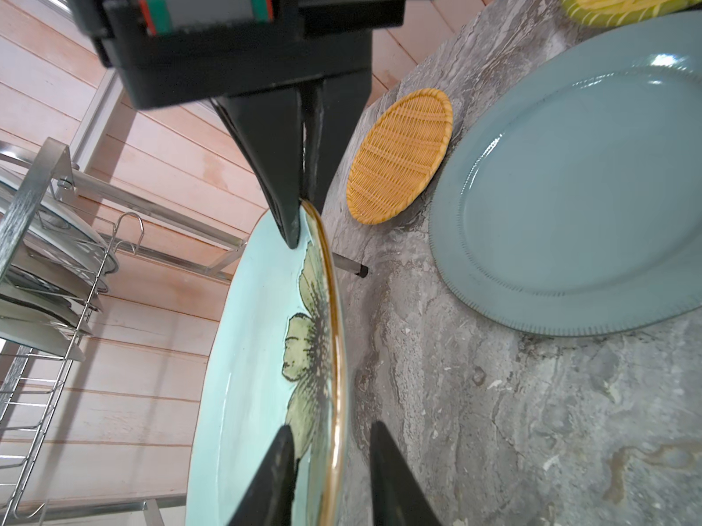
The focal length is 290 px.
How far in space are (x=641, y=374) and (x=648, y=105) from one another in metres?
0.177

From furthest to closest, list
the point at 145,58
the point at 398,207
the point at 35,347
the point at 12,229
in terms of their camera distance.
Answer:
1. the point at 398,207
2. the point at 35,347
3. the point at 12,229
4. the point at 145,58

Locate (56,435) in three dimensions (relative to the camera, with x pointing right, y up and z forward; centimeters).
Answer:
(-43.1, -23.6, 39.8)

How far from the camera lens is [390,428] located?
0.966 feet

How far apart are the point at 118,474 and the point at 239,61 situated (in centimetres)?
60.4

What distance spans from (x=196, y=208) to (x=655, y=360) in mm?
654

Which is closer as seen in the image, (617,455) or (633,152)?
(617,455)

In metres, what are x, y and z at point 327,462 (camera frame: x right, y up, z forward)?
(-0.006, -0.046, 0.071)

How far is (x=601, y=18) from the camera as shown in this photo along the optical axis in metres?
0.257

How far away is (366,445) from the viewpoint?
12.21 inches

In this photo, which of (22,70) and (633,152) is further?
(22,70)

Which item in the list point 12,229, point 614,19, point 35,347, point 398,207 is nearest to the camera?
point 12,229

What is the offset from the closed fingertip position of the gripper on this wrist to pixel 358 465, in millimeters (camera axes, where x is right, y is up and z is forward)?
(13, -148, 215)

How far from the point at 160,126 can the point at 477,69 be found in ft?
1.860

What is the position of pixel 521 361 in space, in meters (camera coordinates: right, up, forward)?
(0.129, -0.071, 0.232)

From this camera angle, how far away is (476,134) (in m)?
0.326

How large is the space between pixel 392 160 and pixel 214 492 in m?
0.398

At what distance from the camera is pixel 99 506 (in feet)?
1.094

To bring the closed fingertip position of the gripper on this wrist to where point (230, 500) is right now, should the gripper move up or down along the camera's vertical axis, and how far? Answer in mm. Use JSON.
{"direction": "down", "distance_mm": 56}

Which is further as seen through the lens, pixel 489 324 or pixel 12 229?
pixel 489 324

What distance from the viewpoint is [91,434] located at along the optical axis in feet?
1.380

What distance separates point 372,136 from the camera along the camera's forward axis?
0.468m

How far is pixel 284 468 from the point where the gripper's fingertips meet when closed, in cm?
2.4

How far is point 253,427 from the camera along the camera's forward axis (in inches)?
5.94

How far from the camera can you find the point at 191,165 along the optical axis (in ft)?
1.943

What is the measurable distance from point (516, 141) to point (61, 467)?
69.9cm

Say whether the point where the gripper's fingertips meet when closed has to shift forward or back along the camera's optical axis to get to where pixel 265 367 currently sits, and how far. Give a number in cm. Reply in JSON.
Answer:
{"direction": "forward", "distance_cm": 7.2}
